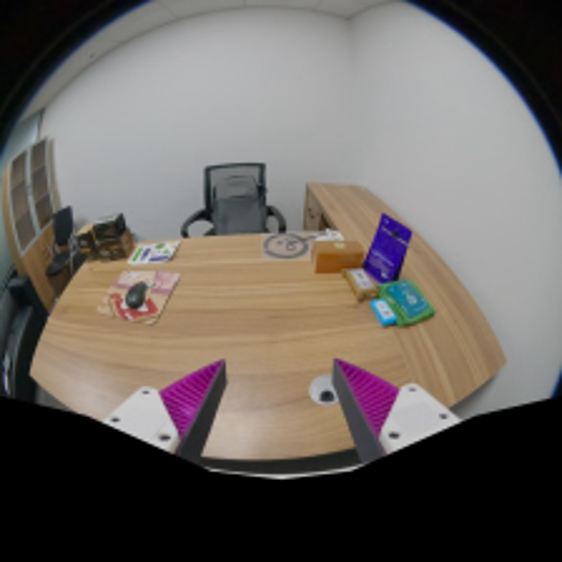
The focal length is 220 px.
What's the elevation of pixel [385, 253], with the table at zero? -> 9.1 cm
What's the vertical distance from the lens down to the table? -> 42.1 cm
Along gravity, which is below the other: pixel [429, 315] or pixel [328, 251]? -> pixel [429, 315]
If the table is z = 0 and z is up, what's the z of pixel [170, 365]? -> 0.0 cm
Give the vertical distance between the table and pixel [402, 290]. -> 3.3 cm
